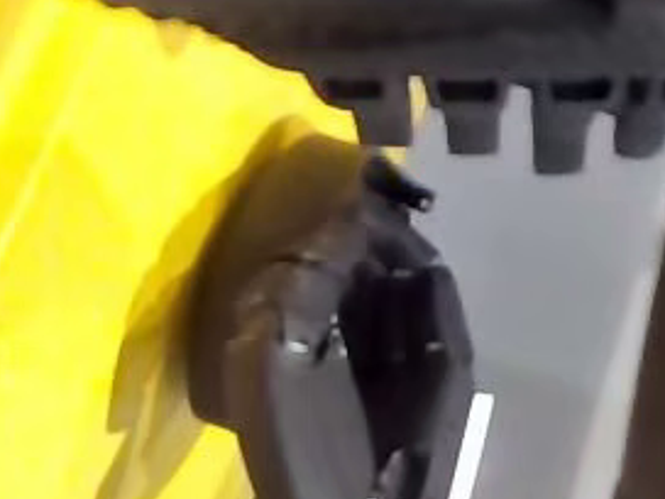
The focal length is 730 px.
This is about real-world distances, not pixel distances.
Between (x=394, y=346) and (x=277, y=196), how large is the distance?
0.244ft

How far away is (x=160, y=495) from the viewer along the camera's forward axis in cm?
33.0

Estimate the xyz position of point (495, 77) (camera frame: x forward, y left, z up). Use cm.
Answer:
(7.2, -1.6, 1.7)

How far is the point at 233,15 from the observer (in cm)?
6.6

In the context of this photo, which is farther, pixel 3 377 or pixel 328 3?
pixel 3 377

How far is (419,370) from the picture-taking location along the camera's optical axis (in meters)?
0.293

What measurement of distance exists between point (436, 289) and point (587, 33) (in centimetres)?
24.5

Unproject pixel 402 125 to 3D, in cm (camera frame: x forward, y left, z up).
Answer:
(11.7, -1.1, 2.0)

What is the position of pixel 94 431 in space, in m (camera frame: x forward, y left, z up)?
(0.269, 0.074, -0.059)

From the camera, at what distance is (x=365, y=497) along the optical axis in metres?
0.265

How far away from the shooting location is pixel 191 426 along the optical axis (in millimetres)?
341

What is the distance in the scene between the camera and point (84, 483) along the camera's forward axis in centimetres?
27.4

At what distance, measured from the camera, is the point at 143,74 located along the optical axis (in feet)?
0.751

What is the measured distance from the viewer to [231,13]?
2.56 inches

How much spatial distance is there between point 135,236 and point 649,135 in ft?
0.612

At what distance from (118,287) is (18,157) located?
66 mm

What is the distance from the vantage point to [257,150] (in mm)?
312

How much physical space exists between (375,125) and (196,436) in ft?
0.848

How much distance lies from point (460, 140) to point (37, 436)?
0.572ft
